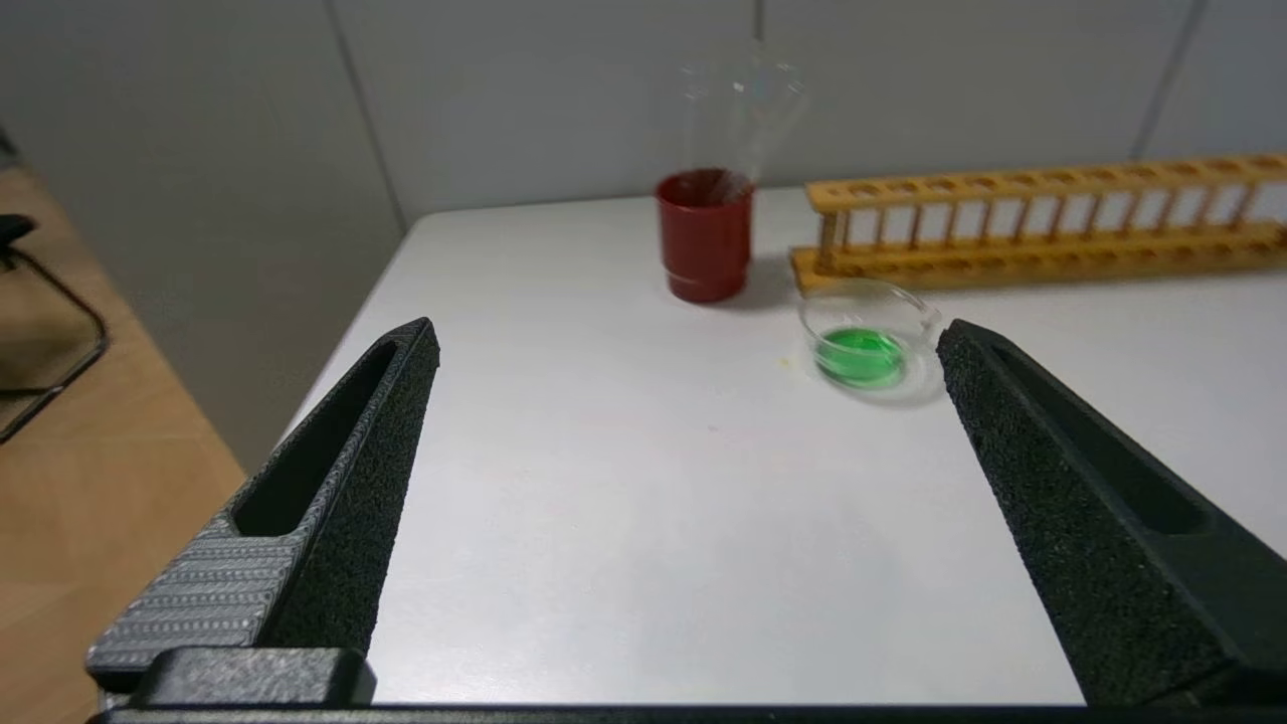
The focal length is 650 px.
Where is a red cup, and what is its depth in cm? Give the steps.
Position in the image: (704, 222)
Opposite edges: (704, 169), (704, 302)
Apparent size = 302 - 169 = 133 px
Actual size ~ 11.1 cm
Depth = focal length * actual size / apparent size = 650 * 11.1 / 133 = 54.2 cm
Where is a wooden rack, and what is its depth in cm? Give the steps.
Position in the image: (1088, 247)
Opposite edges: (819, 239), (1248, 212)
Apparent size = sqrt((1248 - 819)**2 + (239 - 212)**2) = 430 px
Actual size ~ 34.3 cm
Depth = focal length * actual size / apparent size = 650 * 34.3 / 430 = 51.8 cm
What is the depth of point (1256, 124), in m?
0.652
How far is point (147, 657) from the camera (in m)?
0.063
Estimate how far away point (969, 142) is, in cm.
68.4
